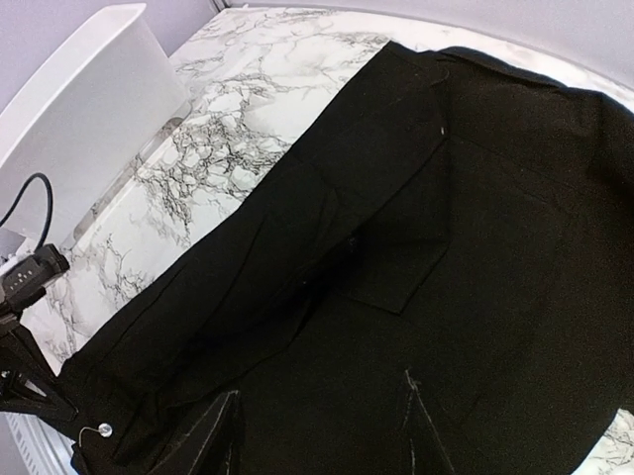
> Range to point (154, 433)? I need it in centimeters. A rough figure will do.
About 24 cm from the camera.
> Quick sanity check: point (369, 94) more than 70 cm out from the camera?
no
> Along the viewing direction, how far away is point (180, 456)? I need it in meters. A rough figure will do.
It's roughly 0.06 m from the lens.
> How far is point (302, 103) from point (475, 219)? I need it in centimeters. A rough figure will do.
~24 cm
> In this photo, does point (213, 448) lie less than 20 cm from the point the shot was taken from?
yes
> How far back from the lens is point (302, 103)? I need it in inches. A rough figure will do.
Its depth is about 15 in.
